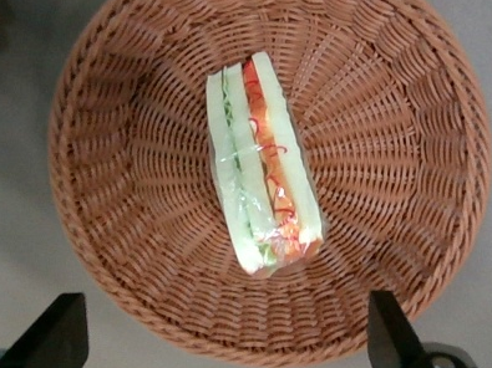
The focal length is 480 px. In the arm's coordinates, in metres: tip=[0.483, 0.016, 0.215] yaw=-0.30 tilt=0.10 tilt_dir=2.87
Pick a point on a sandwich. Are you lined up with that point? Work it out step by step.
Sandwich: pixel (263, 163)
Where the gripper would land: (291, 188)
Offset right in the image ≈ -0.017 m
Offset up in the image ≈ 0.015 m
Image right, in the arm's axes = (cos(yaw), sin(yaw)) = (cos(-0.30), sin(-0.30)) = (0.955, -0.296)
Image up, in the arm's axes = (-sin(yaw), cos(yaw)) = (0.296, 0.955)
Move = offset right × image right + offset up × image up = -0.017 × (0.955, -0.296) + 0.015 × (0.296, 0.955) = (-0.012, 0.019) m
New position = tip + move = (0.483, 0.016) + (-0.012, 0.019) = (0.471, 0.035) m
Length of the move = √((-0.012)² + 0.019²) = 0.022 m
Lined up (within 0.02 m)? 0.022 ≥ 0.02, so no
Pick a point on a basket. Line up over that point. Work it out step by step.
Basket: pixel (399, 72)
Where the gripper would land: (291, 188)
Offset right in the image ≈ 0.072 m
Offset up in the image ≈ 0.067 m
Image right, in the arm's axes = (cos(yaw), sin(yaw)) = (cos(-0.30), sin(-0.30)) = (0.955, -0.296)
Image up, in the arm's axes = (-sin(yaw), cos(yaw)) = (0.296, 0.955)
Move = offset right × image right + offset up × image up = 0.072 × (0.955, -0.296) + 0.067 × (0.296, 0.955) = (0.089, 0.043) m
New position = tip + move = (0.483, 0.016) + (0.089, 0.043) = (0.572, 0.059) m
Length of the move = √(0.089² + 0.043²) = 0.099 m
Lined up already (within 0.02 m)? 0.099 ≥ 0.02, so no
